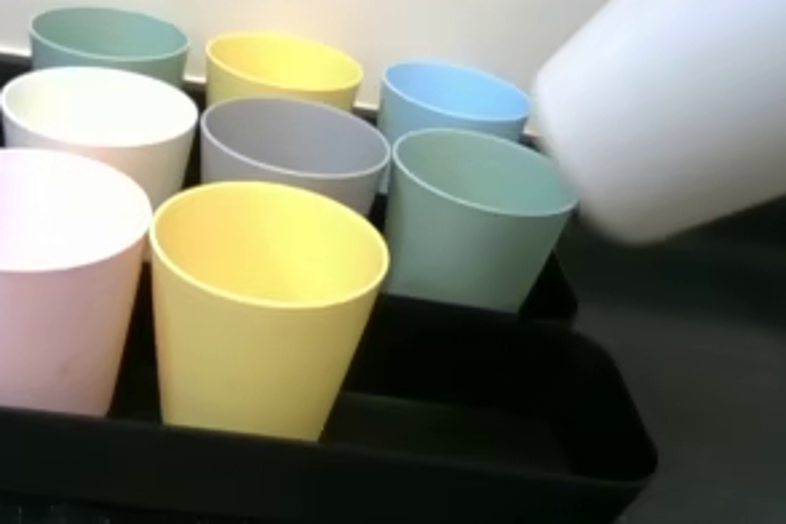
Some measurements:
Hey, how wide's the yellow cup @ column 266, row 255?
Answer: 6.2 centimetres.
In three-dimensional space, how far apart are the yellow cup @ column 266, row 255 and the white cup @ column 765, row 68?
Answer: 16.7 centimetres.
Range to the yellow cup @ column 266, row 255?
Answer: 30.4 centimetres.
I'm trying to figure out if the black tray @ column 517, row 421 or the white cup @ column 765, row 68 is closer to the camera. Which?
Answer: The white cup.
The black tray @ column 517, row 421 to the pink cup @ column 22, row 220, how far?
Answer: 20.6 centimetres.
